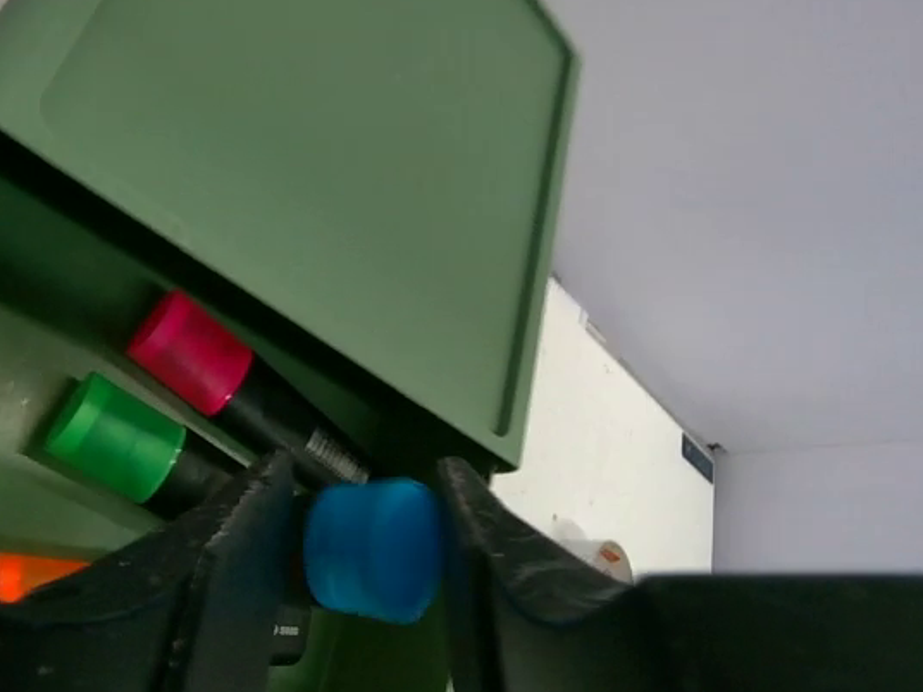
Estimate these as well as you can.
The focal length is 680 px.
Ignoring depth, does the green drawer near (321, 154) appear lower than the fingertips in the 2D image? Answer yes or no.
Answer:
no
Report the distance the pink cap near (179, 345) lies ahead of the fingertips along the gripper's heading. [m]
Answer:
0.059
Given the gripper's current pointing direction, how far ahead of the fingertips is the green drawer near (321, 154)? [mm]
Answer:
88
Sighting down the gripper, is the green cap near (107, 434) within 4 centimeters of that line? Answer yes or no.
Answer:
no
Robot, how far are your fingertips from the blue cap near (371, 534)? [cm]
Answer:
3.2
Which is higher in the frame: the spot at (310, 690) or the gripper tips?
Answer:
the gripper tips
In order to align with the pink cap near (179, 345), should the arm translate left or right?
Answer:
left
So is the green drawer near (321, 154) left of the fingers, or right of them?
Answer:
left
